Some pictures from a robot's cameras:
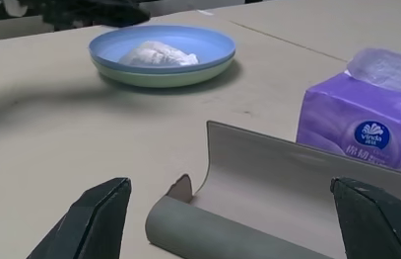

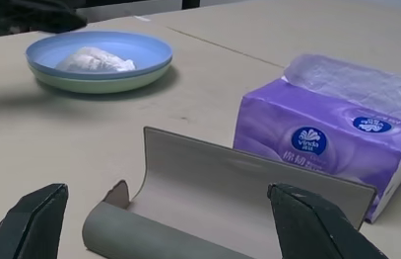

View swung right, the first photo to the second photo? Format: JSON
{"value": "yes"}
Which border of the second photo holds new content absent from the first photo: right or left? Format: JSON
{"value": "right"}
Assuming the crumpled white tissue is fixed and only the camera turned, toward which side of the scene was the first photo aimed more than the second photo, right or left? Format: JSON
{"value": "left"}
